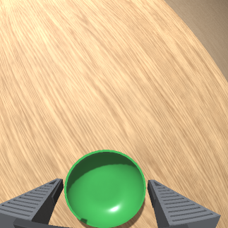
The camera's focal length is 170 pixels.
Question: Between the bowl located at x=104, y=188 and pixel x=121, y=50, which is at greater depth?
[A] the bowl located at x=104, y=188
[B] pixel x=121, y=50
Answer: B

